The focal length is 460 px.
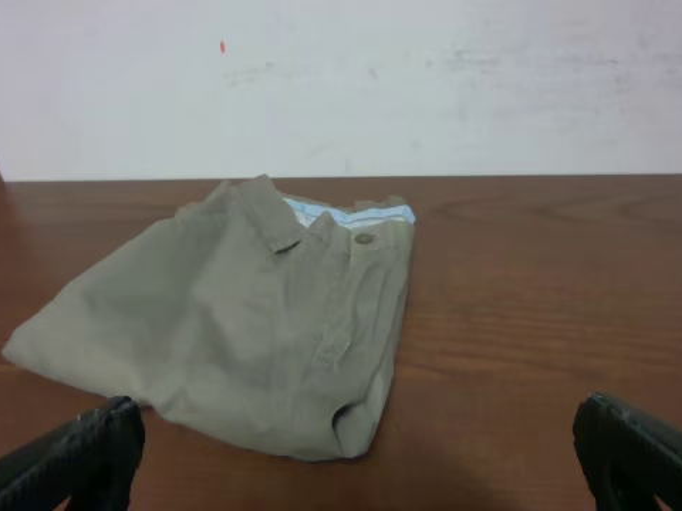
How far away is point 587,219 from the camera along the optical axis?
48.9 centimetres

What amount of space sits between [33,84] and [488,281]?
609 millimetres

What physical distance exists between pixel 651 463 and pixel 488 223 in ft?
1.452

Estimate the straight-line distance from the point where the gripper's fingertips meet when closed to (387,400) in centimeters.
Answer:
22.0

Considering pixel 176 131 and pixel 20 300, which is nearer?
pixel 20 300

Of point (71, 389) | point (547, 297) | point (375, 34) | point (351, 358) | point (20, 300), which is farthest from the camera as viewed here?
point (375, 34)

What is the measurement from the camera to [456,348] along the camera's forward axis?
13.39 inches

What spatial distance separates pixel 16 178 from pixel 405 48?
576 mm

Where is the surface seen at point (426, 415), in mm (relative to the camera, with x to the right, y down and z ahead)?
(55, 102, 292)

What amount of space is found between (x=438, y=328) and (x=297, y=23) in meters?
0.386

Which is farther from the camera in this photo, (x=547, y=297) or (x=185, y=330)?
(x=547, y=297)

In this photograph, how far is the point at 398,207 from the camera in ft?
1.413

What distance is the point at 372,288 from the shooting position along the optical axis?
0.337 m

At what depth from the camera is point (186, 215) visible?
44.0cm

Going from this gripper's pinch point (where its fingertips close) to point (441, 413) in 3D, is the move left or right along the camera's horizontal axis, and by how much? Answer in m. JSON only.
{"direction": "right", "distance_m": 0.061}

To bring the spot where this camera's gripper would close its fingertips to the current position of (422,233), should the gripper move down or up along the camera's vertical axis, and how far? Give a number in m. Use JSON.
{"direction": "up", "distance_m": 0.057}

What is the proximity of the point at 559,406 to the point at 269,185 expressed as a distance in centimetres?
33.2

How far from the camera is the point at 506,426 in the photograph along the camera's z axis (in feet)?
0.919

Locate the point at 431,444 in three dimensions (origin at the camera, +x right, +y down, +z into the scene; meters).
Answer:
(0.054, 0.114, 0.273)

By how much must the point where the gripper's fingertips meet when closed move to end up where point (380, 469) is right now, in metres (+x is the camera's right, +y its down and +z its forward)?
(0.020, 0.089, 0.168)

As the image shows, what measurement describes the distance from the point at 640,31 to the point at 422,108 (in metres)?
0.251

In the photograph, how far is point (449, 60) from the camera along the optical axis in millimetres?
532

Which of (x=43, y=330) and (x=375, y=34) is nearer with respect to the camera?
(x=43, y=330)

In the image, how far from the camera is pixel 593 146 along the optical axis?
56.7 cm

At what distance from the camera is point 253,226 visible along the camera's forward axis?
43.7 centimetres

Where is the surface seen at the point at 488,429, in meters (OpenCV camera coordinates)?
(0.091, 0.107, 0.279)

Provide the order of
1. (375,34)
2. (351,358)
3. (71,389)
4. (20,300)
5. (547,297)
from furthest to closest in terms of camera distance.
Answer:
(375,34), (20,300), (547,297), (71,389), (351,358)
